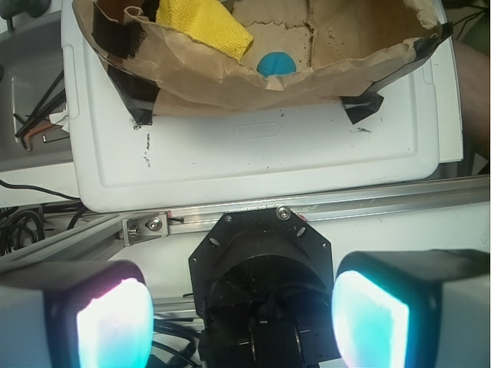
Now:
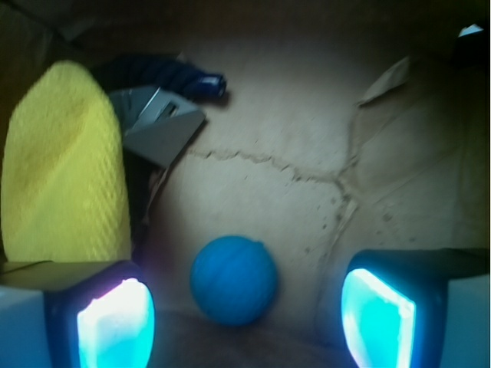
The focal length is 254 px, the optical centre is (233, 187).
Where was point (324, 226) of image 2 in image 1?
[305, 47]
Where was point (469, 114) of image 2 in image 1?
out of view
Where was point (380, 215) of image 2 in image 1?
[327, 35]
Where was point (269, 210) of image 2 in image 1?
[278, 46]
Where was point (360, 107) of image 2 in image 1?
out of view
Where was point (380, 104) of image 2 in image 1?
out of view
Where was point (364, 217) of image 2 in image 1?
[321, 37]
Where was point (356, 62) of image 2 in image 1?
out of view
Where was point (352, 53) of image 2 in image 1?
out of view
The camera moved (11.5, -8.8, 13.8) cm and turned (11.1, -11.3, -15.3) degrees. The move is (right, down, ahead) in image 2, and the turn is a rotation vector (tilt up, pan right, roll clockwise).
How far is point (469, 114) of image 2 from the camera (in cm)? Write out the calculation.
In image 1: out of view, so can't triangulate
Depth by eye ≈ 10.9 cm
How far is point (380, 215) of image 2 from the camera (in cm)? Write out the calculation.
In image 1: (327, 35)
Lens distortion: too large to triangulate
Depth by eye ≈ 12.0 cm
